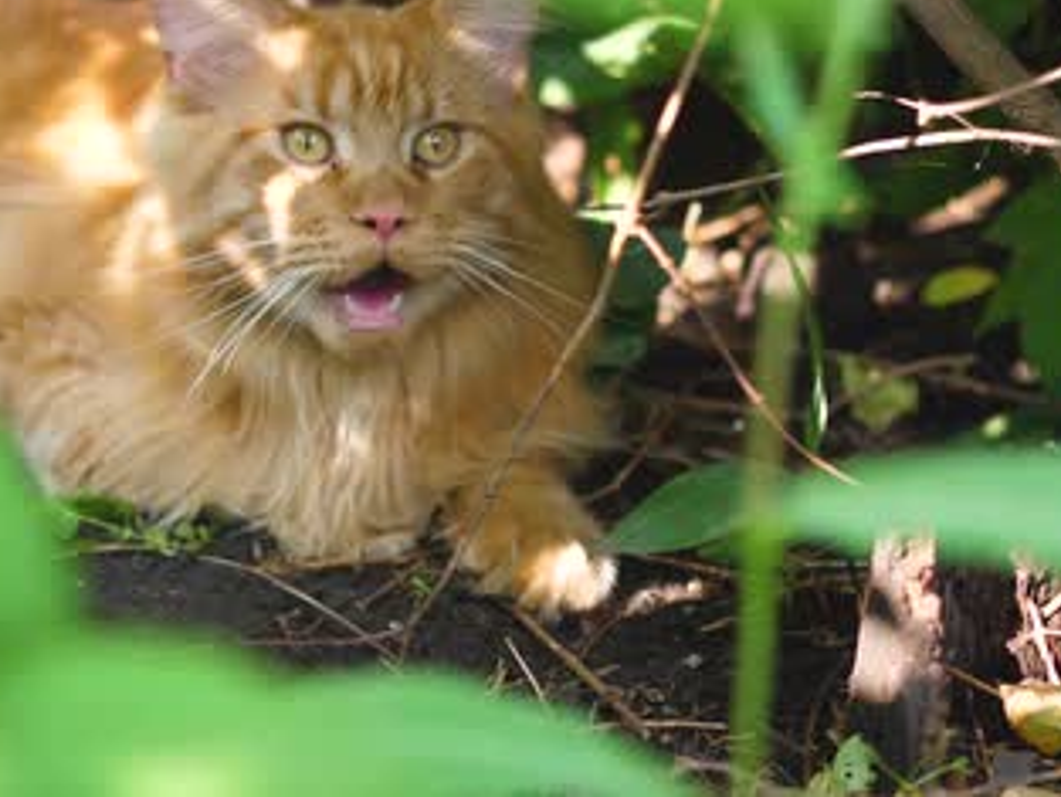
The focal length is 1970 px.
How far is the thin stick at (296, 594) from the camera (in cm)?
277.8
